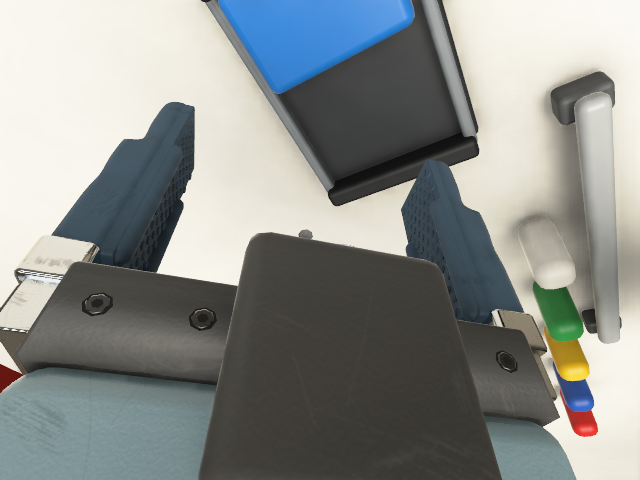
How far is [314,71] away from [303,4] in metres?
0.034

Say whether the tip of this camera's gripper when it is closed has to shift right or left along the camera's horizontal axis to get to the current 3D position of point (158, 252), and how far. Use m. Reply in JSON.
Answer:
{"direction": "left", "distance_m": 0.045}

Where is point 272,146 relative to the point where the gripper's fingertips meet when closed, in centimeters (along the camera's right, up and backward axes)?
(-3.2, 4.1, -13.9)

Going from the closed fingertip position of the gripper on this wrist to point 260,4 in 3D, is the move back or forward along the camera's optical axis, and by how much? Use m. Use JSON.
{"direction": "forward", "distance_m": 0.039}

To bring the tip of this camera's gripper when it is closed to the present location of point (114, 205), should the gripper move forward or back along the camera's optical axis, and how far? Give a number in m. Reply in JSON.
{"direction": "back", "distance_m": 0.061}

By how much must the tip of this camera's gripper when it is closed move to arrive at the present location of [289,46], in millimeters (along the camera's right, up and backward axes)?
(-12, 74, -52)

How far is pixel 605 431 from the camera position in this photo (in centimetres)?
59.9

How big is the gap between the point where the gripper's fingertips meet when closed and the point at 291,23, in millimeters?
94

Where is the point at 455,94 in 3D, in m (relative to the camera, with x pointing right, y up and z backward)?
(0.084, 0.090, -0.233)

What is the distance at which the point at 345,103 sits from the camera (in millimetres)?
255

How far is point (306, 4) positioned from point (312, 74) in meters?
0.035

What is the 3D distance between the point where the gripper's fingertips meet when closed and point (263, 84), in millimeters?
113

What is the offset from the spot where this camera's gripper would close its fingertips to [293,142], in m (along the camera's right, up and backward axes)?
(-0.016, 0.043, -0.134)

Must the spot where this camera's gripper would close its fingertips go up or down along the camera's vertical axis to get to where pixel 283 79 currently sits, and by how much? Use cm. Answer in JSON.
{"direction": "up", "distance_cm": 6.2}

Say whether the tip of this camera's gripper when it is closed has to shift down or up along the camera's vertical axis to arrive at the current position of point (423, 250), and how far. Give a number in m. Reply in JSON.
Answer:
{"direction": "down", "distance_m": 0.036}

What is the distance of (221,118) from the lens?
0.922 ft

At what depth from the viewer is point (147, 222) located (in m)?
0.097

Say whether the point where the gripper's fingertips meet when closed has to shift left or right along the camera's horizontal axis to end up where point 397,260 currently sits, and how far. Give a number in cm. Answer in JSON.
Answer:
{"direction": "right", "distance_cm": 1.7}

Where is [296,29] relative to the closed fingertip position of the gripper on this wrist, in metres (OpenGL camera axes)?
(-0.008, 0.080, -0.045)

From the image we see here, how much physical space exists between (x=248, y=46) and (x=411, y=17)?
8.8cm
